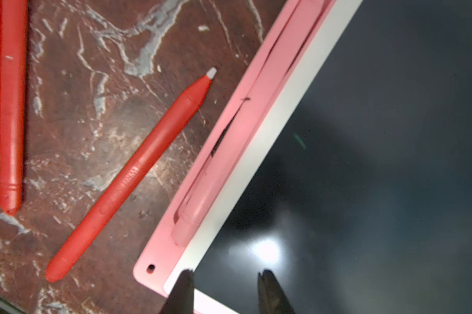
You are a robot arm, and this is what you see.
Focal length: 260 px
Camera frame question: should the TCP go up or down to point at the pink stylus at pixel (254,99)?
up
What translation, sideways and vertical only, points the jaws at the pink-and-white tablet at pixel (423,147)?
83 mm to the right, then 34 mm up
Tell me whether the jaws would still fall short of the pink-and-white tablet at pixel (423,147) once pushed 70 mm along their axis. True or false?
false
